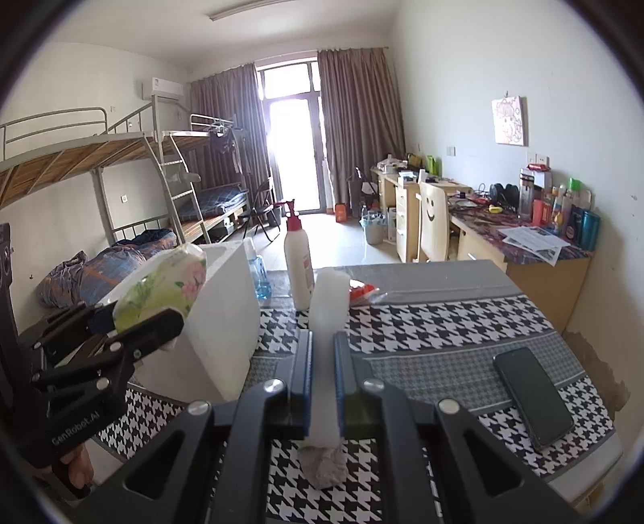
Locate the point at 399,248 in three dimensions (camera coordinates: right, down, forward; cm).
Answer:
(68.6, -24.0, 212.7)

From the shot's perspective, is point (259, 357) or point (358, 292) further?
point (358, 292)

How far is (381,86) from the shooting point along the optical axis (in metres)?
2.784

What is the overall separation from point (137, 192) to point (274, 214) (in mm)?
1931

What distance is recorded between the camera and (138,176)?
2243 millimetres

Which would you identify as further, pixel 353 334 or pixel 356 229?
pixel 356 229

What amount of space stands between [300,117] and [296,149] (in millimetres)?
532

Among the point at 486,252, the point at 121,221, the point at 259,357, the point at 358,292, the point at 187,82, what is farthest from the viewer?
the point at 187,82

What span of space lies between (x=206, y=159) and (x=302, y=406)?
14.135 ft

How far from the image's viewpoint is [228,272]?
286 millimetres

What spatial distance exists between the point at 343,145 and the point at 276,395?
3766 millimetres

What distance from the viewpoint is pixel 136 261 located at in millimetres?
1214

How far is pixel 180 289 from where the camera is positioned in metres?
0.138

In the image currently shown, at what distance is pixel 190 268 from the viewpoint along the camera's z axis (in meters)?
0.148

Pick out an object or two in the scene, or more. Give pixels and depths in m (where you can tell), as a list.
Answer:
- white pump bottle [298,258]: 0.406 m
- dark phone [533,397]

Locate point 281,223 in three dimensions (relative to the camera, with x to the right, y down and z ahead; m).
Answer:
(-0.623, -0.780, 3.632)

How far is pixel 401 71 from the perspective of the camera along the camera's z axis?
242.7 cm

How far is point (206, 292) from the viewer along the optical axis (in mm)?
234
